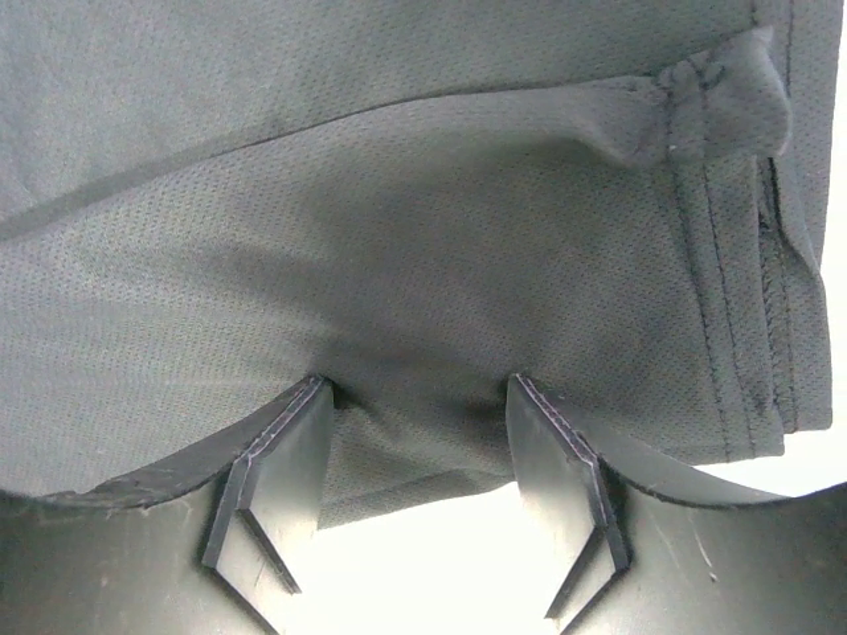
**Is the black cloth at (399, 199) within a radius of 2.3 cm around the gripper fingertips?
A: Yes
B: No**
B

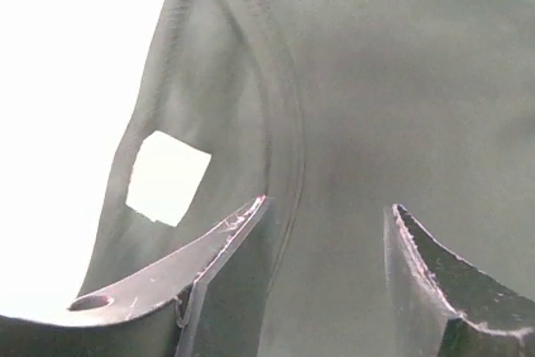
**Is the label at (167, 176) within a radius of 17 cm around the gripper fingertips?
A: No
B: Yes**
B

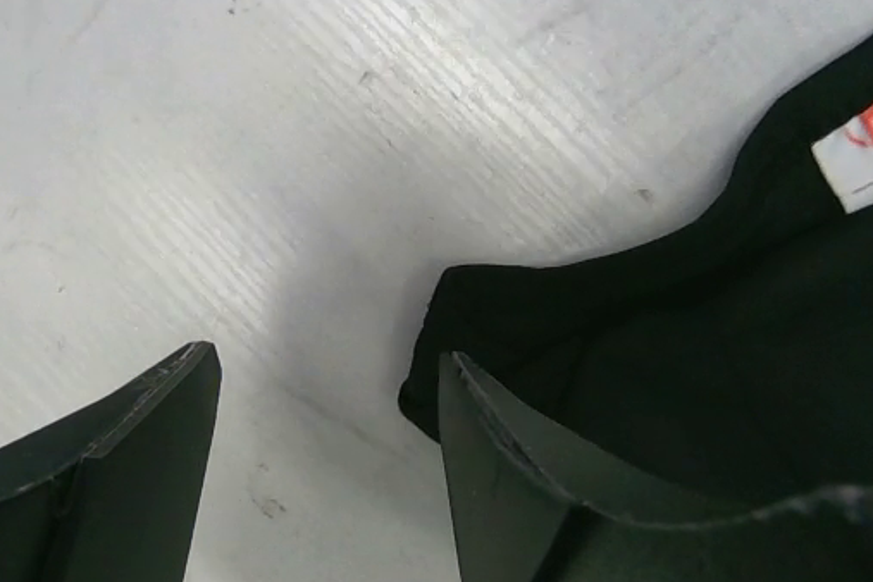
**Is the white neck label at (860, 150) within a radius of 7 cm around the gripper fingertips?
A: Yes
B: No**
B

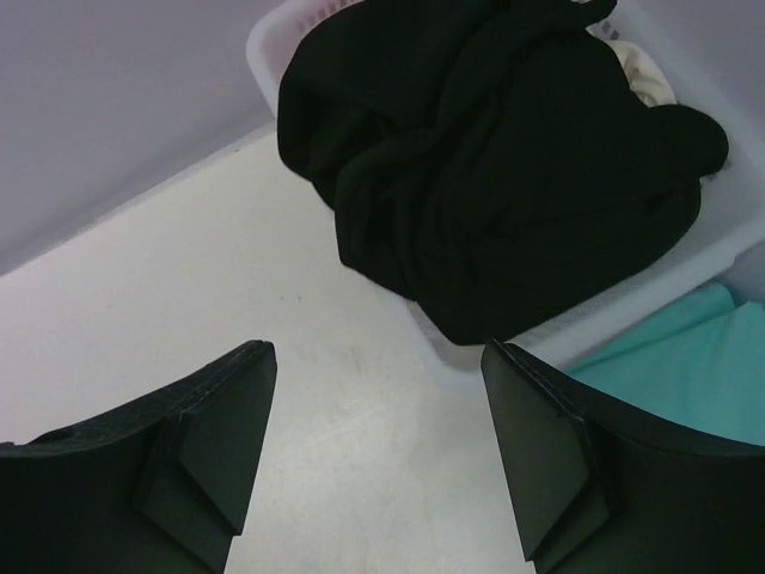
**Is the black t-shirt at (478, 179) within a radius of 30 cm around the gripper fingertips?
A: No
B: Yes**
B

